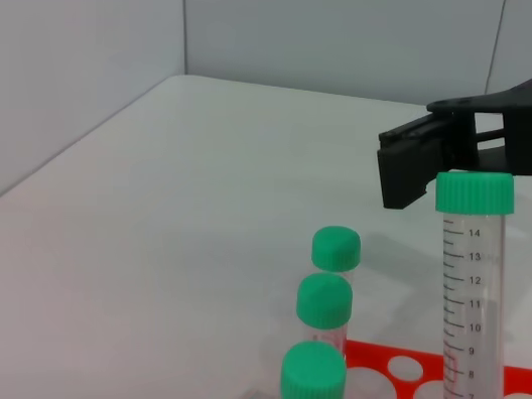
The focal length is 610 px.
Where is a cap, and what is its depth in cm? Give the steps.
Location: (314, 373)
Edge pixels: (282, 370), (346, 370)
Size in pixels = 346 - 282 = 64 px
Physical size ≈ 2.0 cm
Depth = focal length · physical size / size in pixels = 610 · 2.0 / 64 = 19.1 cm
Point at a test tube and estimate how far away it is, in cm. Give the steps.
Location: (323, 307)
Edge pixels: (296, 307), (350, 316)
Size in pixels = √((350 - 296)² + (316 - 307)²) = 55 px
Physical size ≈ 2.0 cm
Depth = focal length · physical size / size in pixels = 610 · 2.0 / 55 = 22.2 cm
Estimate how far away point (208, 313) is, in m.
0.384
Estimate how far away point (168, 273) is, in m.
0.417
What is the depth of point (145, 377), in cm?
33.5
